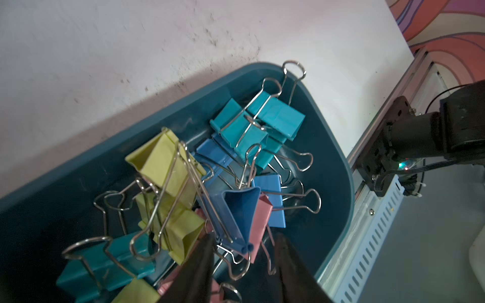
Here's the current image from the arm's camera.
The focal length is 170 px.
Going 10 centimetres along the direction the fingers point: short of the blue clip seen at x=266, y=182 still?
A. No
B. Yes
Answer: A
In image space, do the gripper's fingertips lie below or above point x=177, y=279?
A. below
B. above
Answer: B
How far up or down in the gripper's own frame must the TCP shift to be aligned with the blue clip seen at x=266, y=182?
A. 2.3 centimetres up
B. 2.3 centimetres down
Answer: B
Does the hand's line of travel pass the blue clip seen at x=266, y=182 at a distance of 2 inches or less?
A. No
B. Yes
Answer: B
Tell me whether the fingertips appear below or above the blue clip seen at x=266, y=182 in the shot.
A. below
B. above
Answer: A
